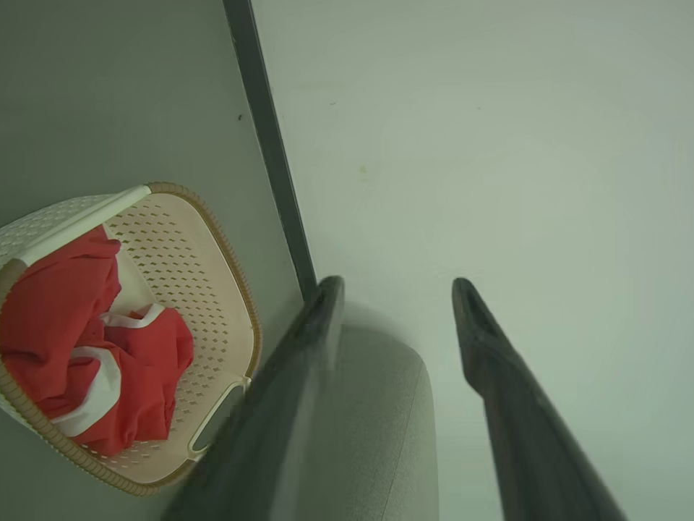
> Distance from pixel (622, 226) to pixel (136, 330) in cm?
62.6 centimetres
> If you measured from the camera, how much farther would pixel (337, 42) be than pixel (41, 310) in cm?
25.0 centimetres
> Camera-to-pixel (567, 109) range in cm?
42.9 centimetres
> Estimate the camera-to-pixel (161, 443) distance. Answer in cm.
41.7 centimetres
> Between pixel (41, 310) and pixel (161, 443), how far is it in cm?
22.8 centimetres
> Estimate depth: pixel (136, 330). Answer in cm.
37.7 centimetres
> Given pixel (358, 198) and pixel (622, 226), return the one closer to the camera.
Pixel (622, 226)
